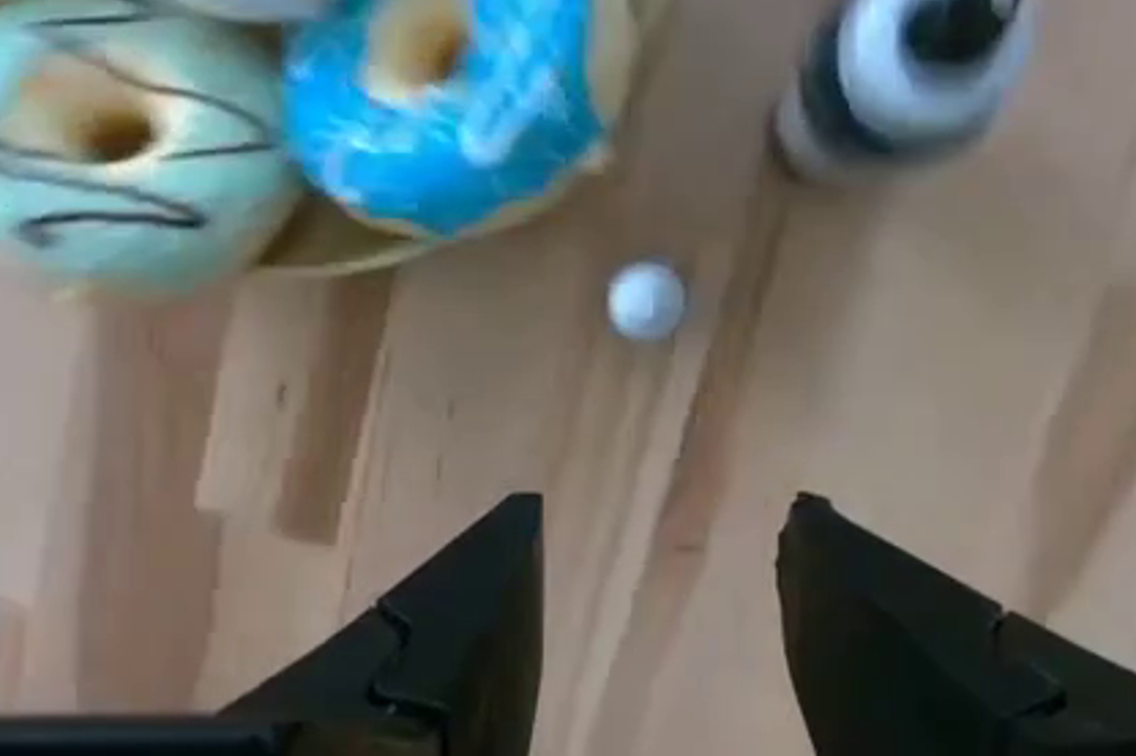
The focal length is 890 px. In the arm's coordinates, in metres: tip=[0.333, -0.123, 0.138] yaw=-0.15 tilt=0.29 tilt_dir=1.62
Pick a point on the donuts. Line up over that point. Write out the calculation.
Donuts: pixel (260, 55)
Where the gripper would land: (663, 428)
Error right in the picture ~ -0.097 m
Error up in the picture ~ 0.094 m
Picture right, in the arm's axes = (cos(yaw), sin(yaw)) = (cos(-0.15), sin(-0.15)) = (0.989, -0.149)
Picture up, in the arm's axes = (-sin(yaw), cos(yaw)) = (0.149, 0.989)
Move = error right * picture right + error up * picture up = -0.097 * (0.989, -0.149) + 0.094 * (0.149, 0.989) = (-0.082, 0.107) m
New position = tip + move = (0.333, -0.123) + (-0.082, 0.107) = (0.251, -0.016) m
Distance to move = sqrt((-0.082)**2 + 0.107**2) = 0.135 m
Lined up before moving (within 0.02 m)? 0.135 >= 0.02, so no
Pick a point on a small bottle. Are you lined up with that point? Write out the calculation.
Small bottle: pixel (907, 61)
Where the gripper would land: (663, 428)
Error right in the picture ~ 0.037 m
Error up in the picture ~ 0.067 m
Picture right, in the arm's axes = (cos(yaw), sin(yaw)) = (cos(-0.15), sin(-0.15)) = (0.989, -0.149)
Picture up, in the arm's axes = (-sin(yaw), cos(yaw)) = (0.149, 0.989)
Move = error right * picture right + error up * picture up = 0.037 * (0.989, -0.149) + 0.067 * (0.149, 0.989) = (0.047, 0.061) m
New position = tip + move = (0.333, -0.123) + (0.047, 0.061) = (0.380, -0.062) m
Distance to move = sqrt(0.047**2 + 0.061**2) = 0.077 m
Lined up (within 0.02 m)? 0.077 >= 0.02, so no
